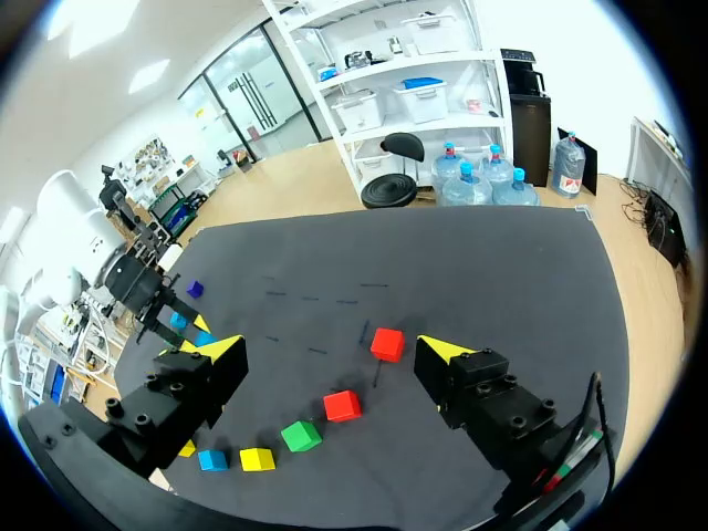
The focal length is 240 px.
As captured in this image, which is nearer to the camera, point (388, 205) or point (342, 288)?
point (342, 288)

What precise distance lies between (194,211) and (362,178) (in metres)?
3.424

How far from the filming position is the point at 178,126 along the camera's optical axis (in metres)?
3.438

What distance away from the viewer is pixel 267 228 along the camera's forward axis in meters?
0.593

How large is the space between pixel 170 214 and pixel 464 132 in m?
4.343

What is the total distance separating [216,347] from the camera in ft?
0.279

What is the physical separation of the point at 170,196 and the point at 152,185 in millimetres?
469

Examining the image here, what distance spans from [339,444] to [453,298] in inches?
9.16

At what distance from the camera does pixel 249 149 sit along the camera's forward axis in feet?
13.388

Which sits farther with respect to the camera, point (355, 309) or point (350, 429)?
point (355, 309)

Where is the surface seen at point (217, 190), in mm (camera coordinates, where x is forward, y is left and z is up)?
(4050, 2405, 1325)

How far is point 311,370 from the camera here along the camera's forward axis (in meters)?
0.288

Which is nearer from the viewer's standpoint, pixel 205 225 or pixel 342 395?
pixel 342 395

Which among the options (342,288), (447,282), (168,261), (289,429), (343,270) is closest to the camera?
(289,429)

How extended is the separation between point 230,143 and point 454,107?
4.366m

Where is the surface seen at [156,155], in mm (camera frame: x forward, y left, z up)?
(3112, 3472, 1950)

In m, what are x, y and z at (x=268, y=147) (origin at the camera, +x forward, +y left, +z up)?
(4.025, 1.368, 2.130)

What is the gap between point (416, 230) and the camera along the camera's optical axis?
0.389 meters

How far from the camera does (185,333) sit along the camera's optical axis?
437 millimetres

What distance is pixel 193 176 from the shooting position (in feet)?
12.618

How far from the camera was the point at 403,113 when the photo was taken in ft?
4.768

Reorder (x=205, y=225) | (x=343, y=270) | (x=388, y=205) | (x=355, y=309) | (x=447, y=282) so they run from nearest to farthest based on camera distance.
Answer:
1. (x=447, y=282)
2. (x=355, y=309)
3. (x=343, y=270)
4. (x=388, y=205)
5. (x=205, y=225)

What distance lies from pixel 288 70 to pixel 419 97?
3.047 m
